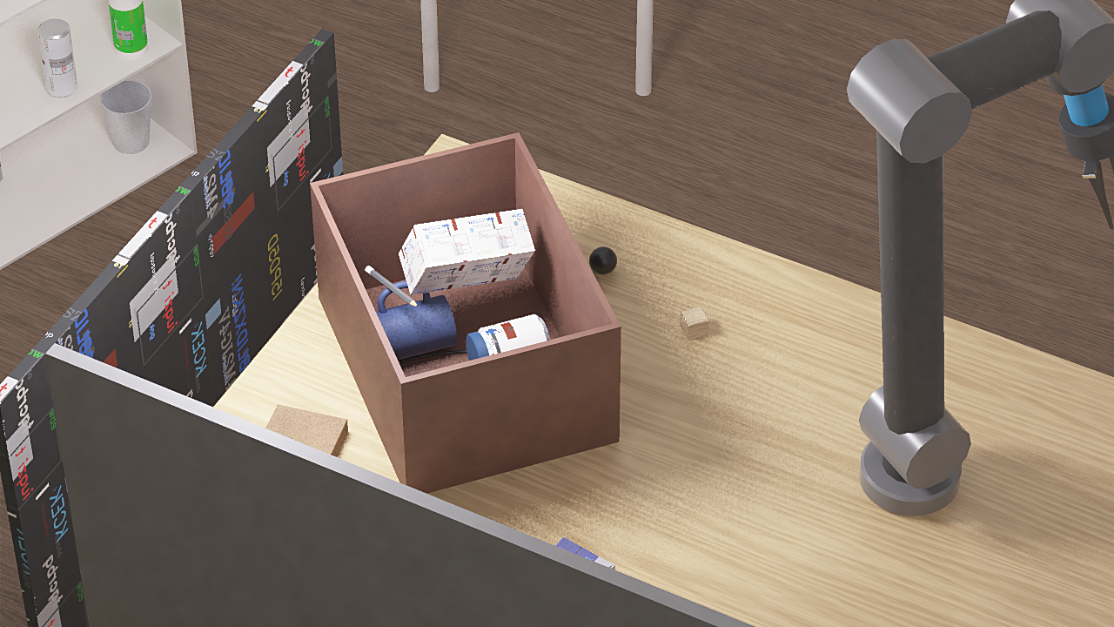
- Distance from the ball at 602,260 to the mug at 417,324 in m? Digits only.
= 0.30
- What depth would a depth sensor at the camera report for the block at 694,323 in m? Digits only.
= 4.58
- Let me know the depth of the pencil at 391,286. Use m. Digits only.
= 4.51
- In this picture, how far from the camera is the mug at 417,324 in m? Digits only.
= 4.52
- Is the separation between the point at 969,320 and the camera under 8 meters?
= yes
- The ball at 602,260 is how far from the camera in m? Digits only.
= 4.66
